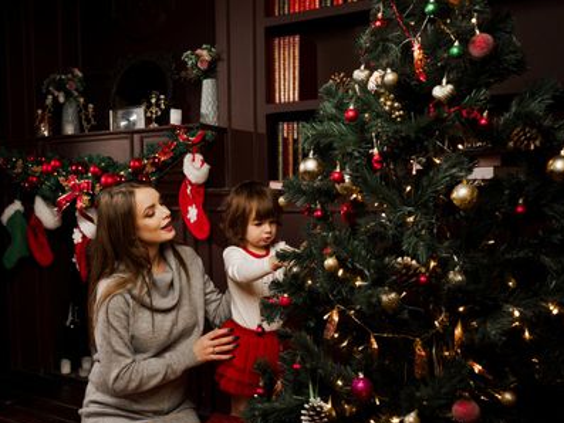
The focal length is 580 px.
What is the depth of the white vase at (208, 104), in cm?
271.9
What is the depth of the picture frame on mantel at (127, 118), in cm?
300.6
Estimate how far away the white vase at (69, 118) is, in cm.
316.4
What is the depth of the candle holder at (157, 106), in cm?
298.0
